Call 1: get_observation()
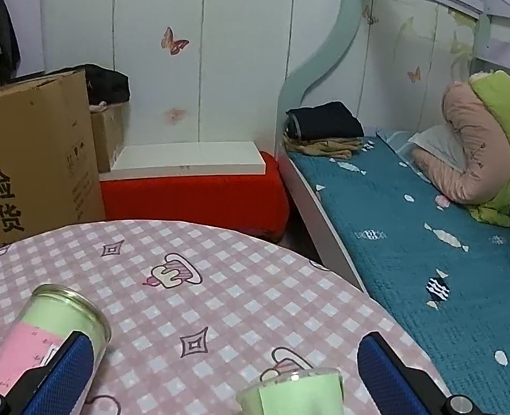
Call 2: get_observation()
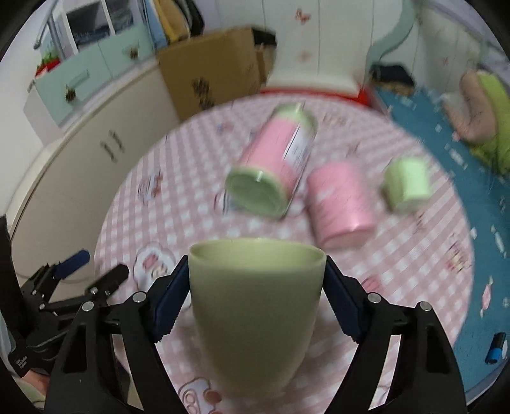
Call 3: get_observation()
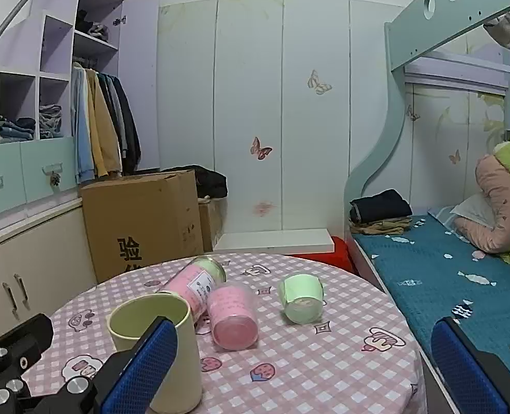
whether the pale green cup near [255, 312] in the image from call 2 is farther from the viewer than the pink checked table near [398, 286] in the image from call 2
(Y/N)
N
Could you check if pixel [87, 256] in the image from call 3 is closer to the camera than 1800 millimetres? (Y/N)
Y
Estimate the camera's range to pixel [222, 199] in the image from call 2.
241 millimetres
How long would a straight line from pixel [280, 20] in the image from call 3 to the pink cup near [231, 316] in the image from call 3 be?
1808 millimetres
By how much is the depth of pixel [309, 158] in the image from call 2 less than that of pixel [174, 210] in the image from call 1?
1046 millimetres
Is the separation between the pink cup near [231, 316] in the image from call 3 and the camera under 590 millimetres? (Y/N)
Y
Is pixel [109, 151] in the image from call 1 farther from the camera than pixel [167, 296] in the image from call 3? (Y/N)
Y
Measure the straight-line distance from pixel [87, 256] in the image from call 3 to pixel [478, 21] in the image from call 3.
1737 millimetres
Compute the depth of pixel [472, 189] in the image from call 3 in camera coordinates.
1741 millimetres
